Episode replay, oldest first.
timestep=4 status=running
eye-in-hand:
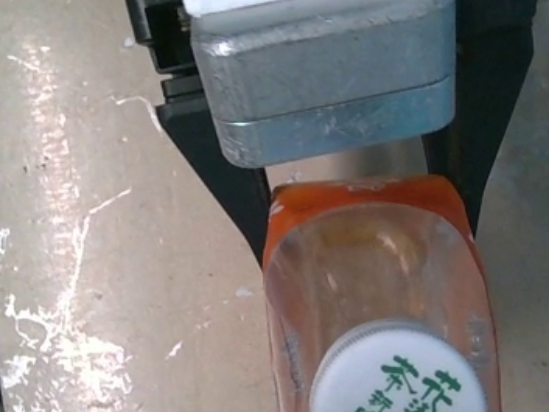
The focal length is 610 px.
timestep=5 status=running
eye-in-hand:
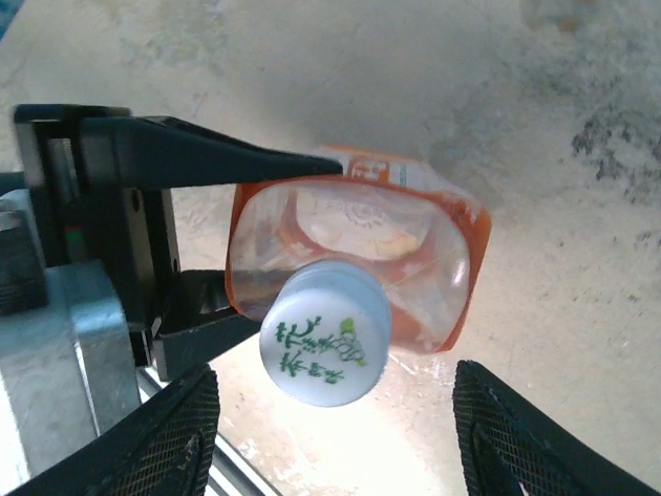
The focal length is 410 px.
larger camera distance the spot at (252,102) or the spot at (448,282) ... the spot at (252,102)
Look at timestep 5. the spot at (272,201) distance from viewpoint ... 14.5 cm
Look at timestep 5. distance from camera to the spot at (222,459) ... 37.9 cm
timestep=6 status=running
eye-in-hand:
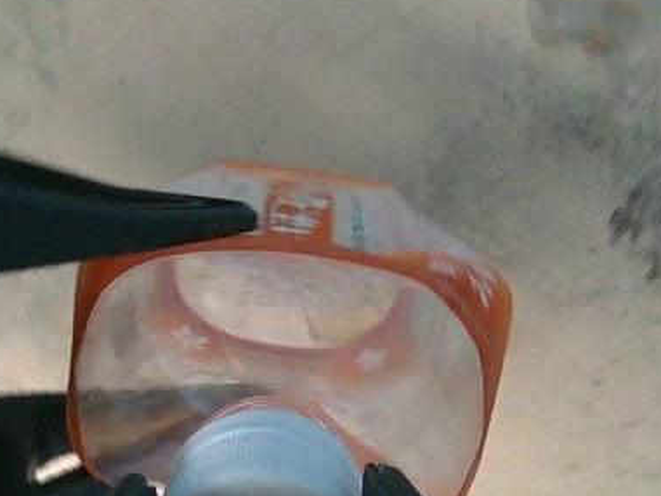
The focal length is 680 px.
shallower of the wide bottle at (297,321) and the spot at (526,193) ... the wide bottle at (297,321)
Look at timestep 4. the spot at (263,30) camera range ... 9.6 cm
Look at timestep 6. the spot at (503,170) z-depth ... 36.6 cm
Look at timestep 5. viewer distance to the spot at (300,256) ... 14.4 cm
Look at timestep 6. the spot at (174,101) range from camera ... 39.0 cm
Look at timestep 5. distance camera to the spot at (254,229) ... 14.7 cm
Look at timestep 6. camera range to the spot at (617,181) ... 36.0 cm
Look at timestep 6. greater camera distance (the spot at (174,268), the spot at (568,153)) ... the spot at (568,153)
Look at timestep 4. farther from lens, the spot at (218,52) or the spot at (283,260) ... the spot at (283,260)
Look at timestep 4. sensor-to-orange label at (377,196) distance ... 14.4 cm
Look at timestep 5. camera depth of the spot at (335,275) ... 9.4 cm
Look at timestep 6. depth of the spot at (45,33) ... 40.8 cm
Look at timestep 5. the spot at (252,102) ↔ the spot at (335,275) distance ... 33.9 cm
